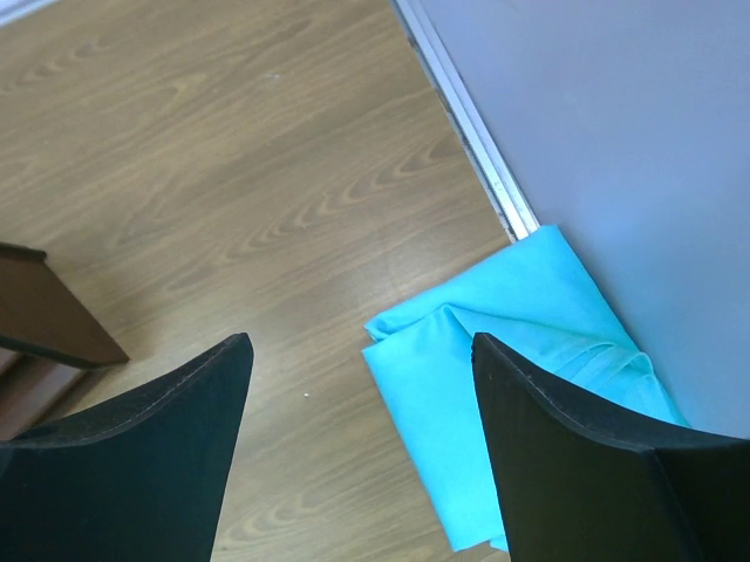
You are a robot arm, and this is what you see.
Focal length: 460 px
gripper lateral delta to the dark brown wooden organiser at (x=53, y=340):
22.5 centimetres left
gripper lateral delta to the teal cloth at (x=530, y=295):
12.6 centimetres right
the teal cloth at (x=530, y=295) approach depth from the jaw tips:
14.3 centimetres
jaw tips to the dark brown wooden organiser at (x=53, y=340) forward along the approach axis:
9.9 centimetres
